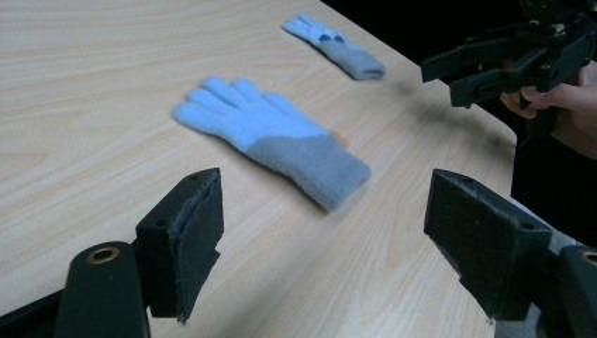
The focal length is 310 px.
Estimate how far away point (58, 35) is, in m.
0.21
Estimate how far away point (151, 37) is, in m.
0.25
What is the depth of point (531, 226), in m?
0.07
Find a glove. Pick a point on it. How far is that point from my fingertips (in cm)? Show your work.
Where the fingertips would meet: pixel (324, 189), depth ~ 11.4 cm
Glove: pixel (251, 117), depth ~ 21.1 cm
Forward = object depth - fingertip depth = 21.1 - 11.4 = 9.7 cm
Right of the fingertips ~ -4.2 cm
Down from the fingertips ~ -4.3 cm
Total distance = sqrt(forward**2 + right**2 + down**2) = sqrt(9.7**2 + (-4.2)**2 + (-4.3)**2) = 11.4 cm
